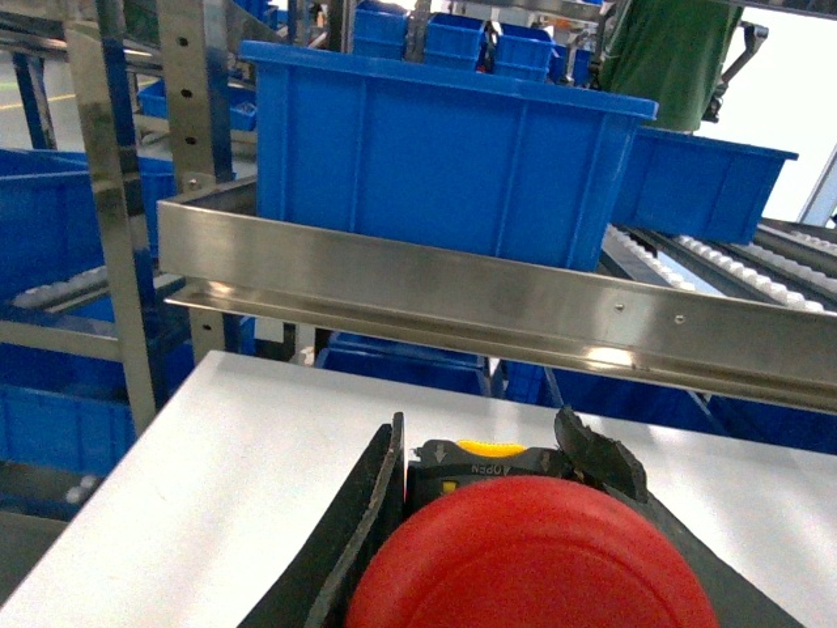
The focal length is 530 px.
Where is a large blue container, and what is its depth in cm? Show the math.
Location: (445, 157)
Opposite edges: (258, 126), (620, 186)
Size in the image = √((620 - 258)² + (186 - 126)²) = 367 px
Actual size ≈ 32.6 cm
Distance = focal length · actual size / size in the image = 530 · 32.6 / 367 = 47.1 cm
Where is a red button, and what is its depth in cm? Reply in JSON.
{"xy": [530, 556], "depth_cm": 6.0}
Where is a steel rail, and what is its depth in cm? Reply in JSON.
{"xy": [432, 295], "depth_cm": 49.6}
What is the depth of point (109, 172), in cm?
58.8
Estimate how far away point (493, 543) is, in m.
0.061
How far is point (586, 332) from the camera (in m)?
0.505
